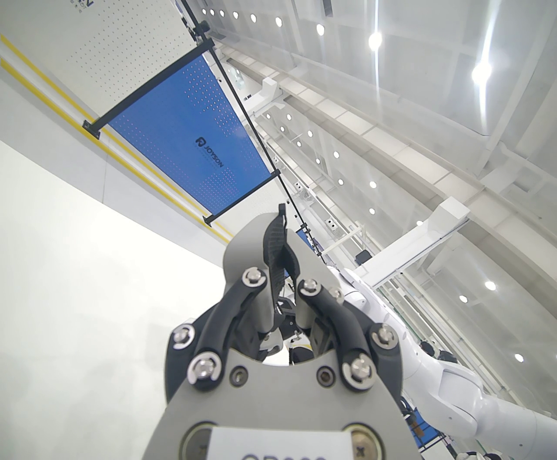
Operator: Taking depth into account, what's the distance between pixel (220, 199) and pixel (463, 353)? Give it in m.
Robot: 6.26
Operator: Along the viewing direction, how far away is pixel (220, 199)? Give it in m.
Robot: 2.59
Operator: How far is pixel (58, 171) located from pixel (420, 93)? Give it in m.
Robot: 4.29
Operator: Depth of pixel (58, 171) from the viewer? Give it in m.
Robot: 1.05
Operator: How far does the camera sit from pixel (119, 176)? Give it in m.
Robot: 1.56
